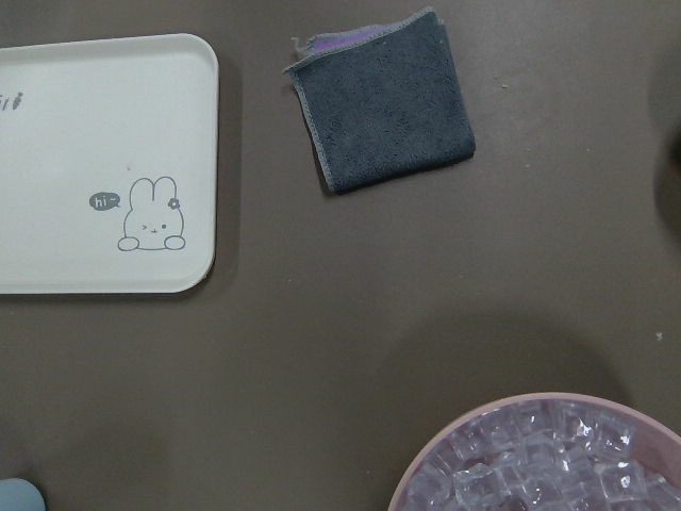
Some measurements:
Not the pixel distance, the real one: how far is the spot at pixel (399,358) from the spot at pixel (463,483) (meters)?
0.101
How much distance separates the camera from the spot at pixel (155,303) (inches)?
16.1
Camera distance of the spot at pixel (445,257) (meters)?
0.385
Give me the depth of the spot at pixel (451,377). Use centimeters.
37.4
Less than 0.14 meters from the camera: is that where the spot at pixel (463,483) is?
No
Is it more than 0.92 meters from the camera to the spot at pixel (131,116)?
No
